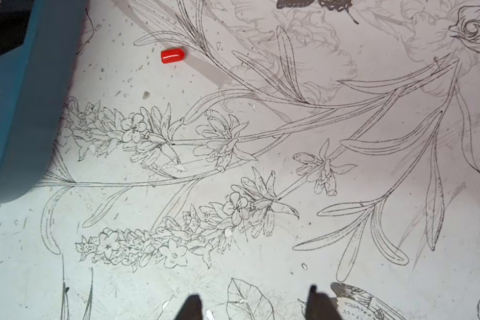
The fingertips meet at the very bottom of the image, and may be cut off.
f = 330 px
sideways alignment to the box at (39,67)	Left: 5.8in
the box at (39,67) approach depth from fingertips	5.9in
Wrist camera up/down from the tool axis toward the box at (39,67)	Up
